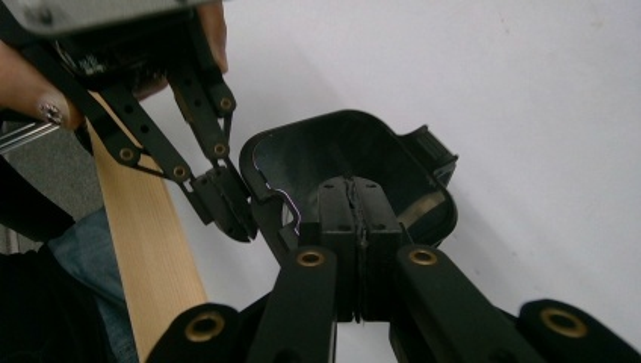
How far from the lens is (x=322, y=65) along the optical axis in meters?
0.293

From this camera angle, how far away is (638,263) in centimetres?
19.7

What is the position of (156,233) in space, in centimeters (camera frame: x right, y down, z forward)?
(-12.4, 4.0, 24.8)

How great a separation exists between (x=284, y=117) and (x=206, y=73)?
0.124 m

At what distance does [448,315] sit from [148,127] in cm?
14.0

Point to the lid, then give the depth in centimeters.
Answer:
(318, 126), 15.8 centimeters

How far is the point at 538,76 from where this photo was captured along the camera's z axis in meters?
0.262

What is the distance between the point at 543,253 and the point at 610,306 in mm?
42

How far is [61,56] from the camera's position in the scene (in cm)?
12.2

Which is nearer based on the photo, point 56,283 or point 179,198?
point 179,198

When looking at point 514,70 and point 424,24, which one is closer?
point 514,70

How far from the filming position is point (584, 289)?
0.194 metres

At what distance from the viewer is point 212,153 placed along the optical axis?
16.1cm

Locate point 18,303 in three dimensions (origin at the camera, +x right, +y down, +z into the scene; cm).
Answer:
(-24.9, 10.1, 27.0)

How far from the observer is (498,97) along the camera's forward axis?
258mm

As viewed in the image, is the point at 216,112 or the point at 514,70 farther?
the point at 514,70

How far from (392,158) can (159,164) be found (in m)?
0.107

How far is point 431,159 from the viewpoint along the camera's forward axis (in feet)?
0.501
